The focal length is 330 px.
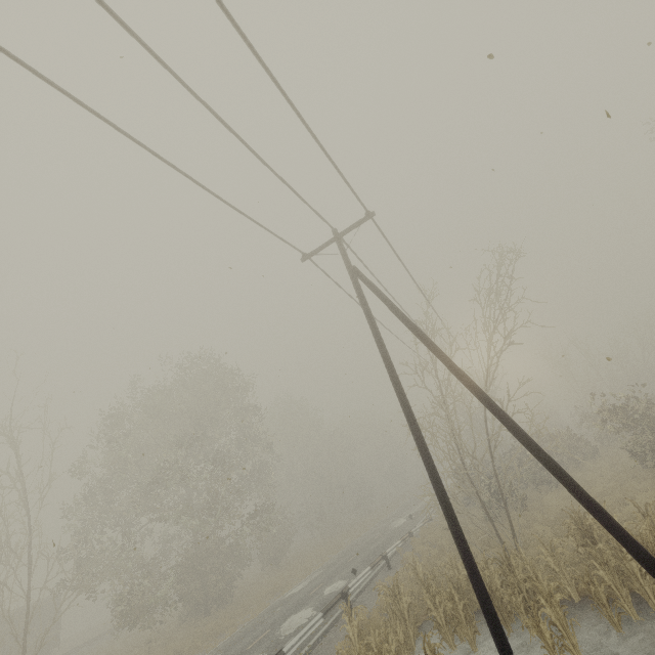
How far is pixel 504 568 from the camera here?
965 centimetres

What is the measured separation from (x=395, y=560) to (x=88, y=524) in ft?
67.7

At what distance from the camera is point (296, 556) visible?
34.1 meters

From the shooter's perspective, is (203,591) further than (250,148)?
Yes

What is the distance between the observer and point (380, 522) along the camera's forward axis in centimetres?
3497

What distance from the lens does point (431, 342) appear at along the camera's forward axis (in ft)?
29.0

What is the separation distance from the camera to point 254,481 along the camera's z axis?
1117 inches

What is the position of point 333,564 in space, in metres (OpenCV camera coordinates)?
(0.41, 17.11, 23.66)

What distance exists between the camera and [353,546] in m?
27.6

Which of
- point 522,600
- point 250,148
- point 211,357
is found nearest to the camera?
point 250,148

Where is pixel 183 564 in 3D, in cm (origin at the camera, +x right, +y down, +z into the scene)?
(-1023, 1685, 2330)

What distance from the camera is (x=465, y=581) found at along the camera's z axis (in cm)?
1079

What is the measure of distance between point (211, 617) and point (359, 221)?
27.2m

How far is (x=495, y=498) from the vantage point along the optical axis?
18797mm

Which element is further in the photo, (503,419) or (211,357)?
(211,357)

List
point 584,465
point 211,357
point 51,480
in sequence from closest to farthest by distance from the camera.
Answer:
point 51,480 < point 584,465 < point 211,357

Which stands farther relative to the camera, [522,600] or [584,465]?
[584,465]

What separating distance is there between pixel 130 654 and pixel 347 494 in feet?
85.6

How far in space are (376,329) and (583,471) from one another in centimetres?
2246

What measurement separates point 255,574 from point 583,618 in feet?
114
